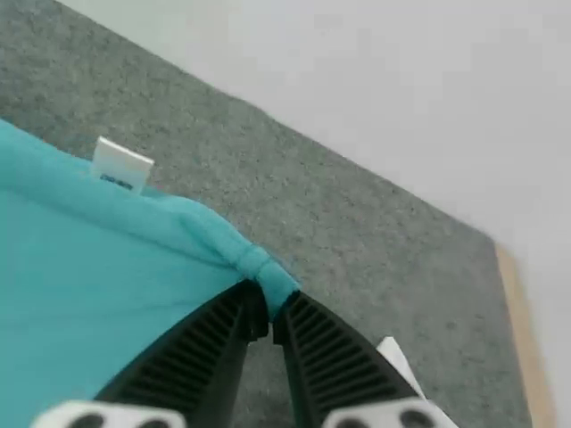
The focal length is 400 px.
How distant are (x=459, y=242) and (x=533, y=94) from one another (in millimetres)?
190

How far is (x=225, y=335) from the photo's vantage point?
0.342 feet

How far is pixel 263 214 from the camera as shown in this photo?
386 mm

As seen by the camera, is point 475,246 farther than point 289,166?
Yes

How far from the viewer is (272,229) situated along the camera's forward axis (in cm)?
38.1

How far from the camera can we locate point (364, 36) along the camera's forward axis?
0.377 m

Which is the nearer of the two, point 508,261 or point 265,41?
point 265,41

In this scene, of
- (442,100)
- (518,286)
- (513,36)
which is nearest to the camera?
(513,36)

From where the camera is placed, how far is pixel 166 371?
0.087m

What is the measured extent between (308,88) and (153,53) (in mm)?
169

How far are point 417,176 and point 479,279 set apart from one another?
14.2 cm

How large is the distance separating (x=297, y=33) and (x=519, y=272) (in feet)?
1.285

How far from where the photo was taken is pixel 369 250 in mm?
420

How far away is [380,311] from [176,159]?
0.240m

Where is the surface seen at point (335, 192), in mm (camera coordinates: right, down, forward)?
(45, -24, 440)

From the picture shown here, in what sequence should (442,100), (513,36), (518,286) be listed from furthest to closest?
(518,286) → (442,100) → (513,36)

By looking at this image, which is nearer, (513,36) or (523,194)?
(513,36)

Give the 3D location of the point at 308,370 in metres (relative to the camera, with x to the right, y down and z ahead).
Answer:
(0.003, 0.035, 0.091)

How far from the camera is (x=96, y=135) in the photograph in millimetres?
351

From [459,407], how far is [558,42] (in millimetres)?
341

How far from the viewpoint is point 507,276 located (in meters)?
0.489

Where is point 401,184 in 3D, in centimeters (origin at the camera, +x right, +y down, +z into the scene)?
(13.2, -3.7, 49.5)

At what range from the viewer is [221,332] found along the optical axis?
0.347ft
